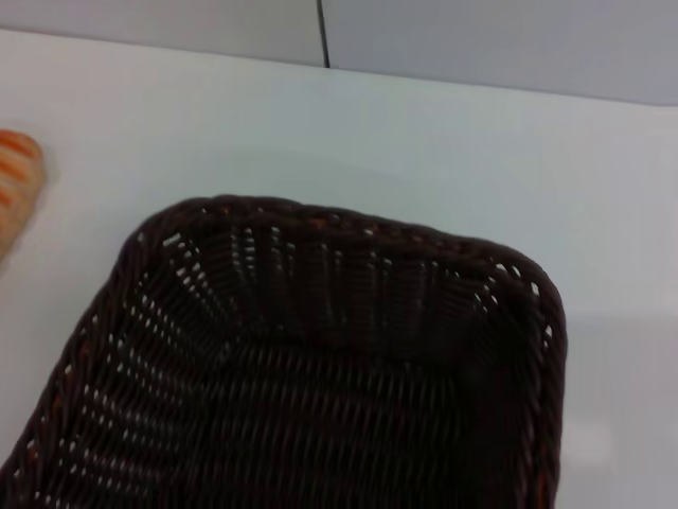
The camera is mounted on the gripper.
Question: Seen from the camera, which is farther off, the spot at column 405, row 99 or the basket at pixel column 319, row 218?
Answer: The spot at column 405, row 99.

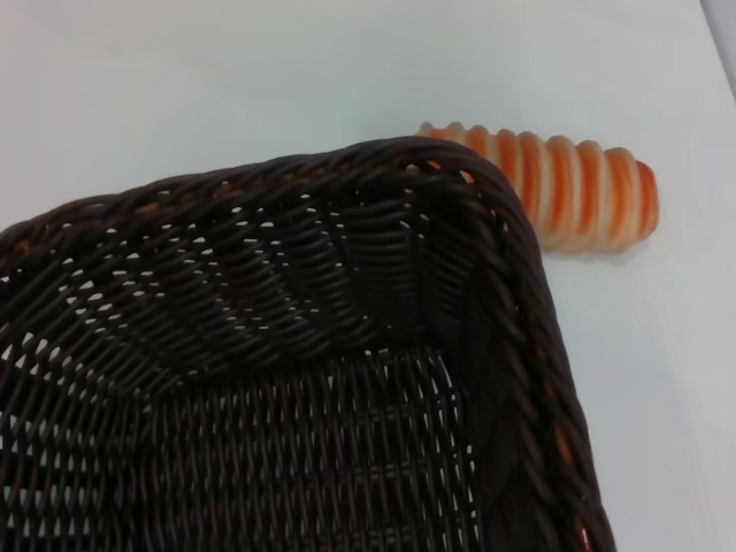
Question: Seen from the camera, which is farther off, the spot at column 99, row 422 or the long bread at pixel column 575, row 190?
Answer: The long bread at pixel column 575, row 190.

